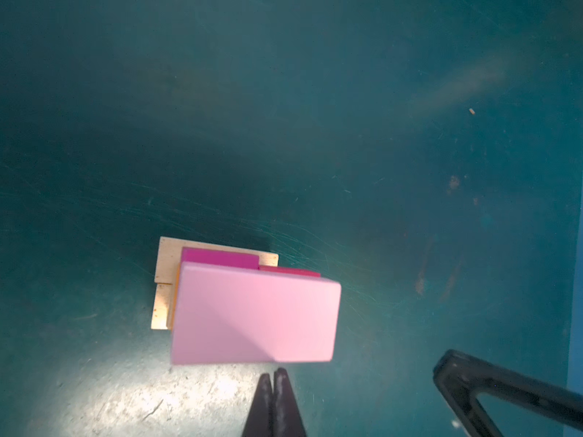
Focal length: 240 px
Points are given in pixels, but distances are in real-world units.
**what is distance between point (283, 328) and point (400, 256)**
0.184 m

**When you look at this picture and think about how far things are from the camera, which would you say is nearer, point (283, 328) or point (401, 279)?**
point (283, 328)

**Compute the depth of point (490, 68) in camera coordinates.**
0.302 m

